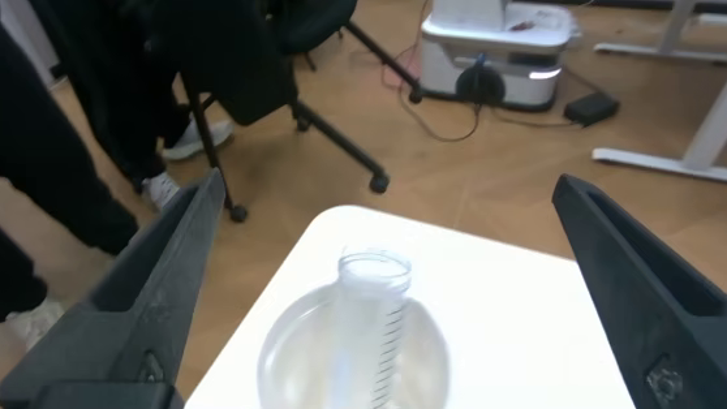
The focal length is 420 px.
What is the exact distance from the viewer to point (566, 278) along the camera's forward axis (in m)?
0.291

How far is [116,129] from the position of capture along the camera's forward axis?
4.020 ft

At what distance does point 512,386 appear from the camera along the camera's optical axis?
23.8cm

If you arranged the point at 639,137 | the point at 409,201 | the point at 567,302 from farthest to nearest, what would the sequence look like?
1. the point at 639,137
2. the point at 409,201
3. the point at 567,302

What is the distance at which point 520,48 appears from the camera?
5.197ft

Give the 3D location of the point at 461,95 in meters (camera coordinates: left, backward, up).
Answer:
(-0.410, -1.767, 0.455)

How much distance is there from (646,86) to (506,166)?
35.02 inches

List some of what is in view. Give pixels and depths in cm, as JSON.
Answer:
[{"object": "emptied tube", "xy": [375, 327], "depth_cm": 17.6}]

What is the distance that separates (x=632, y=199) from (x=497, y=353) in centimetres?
133.2

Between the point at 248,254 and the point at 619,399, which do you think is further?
the point at 248,254

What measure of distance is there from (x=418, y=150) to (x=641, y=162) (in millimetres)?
746

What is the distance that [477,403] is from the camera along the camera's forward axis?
0.232 meters

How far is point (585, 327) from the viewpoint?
0.263m

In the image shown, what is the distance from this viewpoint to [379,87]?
6.351 ft

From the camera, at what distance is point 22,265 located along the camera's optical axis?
97.9 centimetres

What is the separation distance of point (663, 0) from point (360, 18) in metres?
1.799

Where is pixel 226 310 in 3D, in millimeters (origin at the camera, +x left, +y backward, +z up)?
(361, -1096, -278)

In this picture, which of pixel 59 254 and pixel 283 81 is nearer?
pixel 283 81
